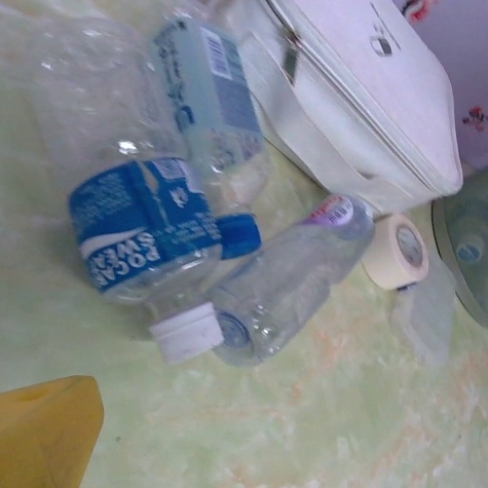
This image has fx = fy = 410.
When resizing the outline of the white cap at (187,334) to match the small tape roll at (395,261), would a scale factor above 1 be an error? no
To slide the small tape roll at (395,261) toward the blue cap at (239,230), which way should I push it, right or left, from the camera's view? left
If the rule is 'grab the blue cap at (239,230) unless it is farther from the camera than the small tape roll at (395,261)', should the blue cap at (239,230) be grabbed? yes
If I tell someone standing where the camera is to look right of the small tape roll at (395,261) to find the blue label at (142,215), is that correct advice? no
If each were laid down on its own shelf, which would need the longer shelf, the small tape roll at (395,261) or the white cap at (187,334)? the small tape roll
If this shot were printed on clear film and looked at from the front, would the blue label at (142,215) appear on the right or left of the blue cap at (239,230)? left
